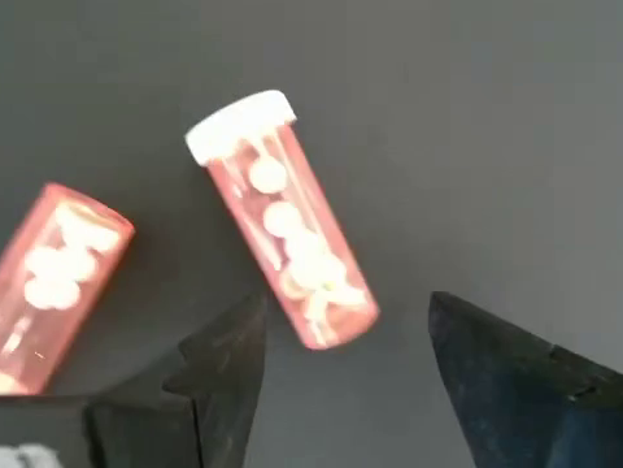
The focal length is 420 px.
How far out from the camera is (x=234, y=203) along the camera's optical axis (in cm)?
10.8

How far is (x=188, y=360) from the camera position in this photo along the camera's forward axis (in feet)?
0.219

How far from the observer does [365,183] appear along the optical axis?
13.0 cm

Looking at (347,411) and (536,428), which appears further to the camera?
(347,411)

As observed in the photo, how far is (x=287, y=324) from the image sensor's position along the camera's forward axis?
0.429 ft

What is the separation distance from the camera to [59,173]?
0.119 meters

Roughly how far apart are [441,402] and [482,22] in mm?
122

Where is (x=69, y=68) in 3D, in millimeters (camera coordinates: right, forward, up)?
(-69, 118, 47)

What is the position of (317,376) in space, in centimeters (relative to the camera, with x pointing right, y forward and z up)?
(0.2, 13.3, -4.5)

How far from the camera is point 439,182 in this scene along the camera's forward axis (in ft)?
0.435

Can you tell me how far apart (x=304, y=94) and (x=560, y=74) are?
0.272 ft

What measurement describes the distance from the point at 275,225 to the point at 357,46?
0.063 meters

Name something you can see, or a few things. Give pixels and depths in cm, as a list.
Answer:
- white cap (240, 125): 10.5 cm

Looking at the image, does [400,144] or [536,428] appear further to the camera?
[400,144]

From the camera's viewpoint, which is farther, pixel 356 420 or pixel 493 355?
pixel 356 420

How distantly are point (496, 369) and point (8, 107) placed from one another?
0.139 metres

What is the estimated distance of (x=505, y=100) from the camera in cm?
13.3

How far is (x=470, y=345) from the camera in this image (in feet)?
0.272
